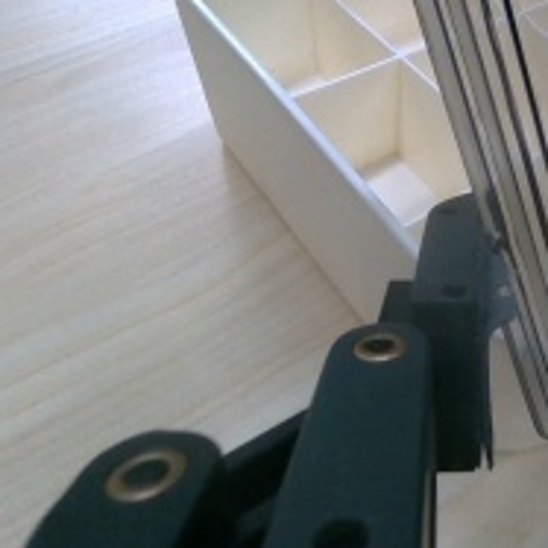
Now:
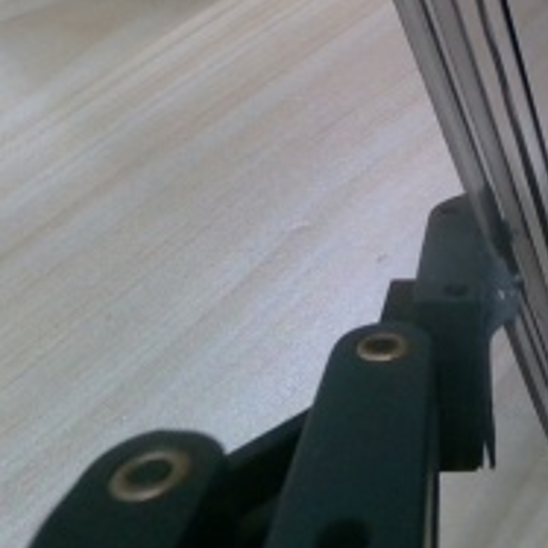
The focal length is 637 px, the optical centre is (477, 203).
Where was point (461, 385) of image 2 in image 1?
on the gripper
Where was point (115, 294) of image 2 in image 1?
out of view
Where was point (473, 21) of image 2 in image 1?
moved
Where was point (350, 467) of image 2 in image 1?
on the gripper
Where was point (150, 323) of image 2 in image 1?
out of view
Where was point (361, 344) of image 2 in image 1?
on the gripper
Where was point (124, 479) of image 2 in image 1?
on the gripper
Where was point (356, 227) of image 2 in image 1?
out of view
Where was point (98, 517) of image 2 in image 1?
on the gripper
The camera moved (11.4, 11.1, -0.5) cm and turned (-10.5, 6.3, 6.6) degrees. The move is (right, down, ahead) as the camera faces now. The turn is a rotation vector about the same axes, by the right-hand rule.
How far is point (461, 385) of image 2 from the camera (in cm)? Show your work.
Match in image 1: it moves with the camera, so can't triangulate
Depth by eye ≈ 7.7 cm
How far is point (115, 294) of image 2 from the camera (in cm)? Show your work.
Match in image 1: out of view, so can't triangulate
Depth by eye ≈ 15.2 cm
